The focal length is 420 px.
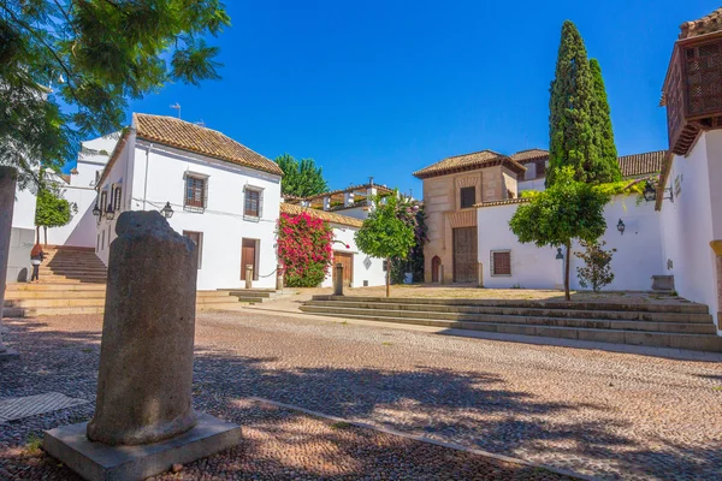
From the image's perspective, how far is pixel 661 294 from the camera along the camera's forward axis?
13.2 m

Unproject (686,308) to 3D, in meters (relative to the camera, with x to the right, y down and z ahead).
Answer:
(6.53, 1.36, 8.52)

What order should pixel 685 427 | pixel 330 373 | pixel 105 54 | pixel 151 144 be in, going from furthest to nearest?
pixel 151 144, pixel 330 373, pixel 105 54, pixel 685 427

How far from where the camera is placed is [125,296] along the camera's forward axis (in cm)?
247

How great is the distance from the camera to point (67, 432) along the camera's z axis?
2.58 m

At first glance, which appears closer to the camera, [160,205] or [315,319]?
[315,319]

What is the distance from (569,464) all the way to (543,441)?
395 mm

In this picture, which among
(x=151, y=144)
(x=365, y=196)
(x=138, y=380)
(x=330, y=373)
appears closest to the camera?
(x=138, y=380)

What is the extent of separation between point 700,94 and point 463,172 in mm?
17536

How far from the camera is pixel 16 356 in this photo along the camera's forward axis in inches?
204

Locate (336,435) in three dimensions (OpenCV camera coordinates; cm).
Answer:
(-18, 139, 302)

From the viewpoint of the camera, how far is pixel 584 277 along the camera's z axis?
16125 mm

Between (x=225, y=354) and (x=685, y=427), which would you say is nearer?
(x=685, y=427)

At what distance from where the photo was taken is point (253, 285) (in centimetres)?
1897

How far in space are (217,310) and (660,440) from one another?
12597 millimetres

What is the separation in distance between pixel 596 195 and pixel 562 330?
370 cm

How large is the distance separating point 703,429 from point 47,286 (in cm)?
1467

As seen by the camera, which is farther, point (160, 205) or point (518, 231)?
point (160, 205)

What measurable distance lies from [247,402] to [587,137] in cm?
2049

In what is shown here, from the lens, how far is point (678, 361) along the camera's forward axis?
6668 mm

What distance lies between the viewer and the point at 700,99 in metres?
7.61

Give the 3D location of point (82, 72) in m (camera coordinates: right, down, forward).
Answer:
(-3.31, -1.99, 5.04)

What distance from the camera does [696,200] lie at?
28.3 feet
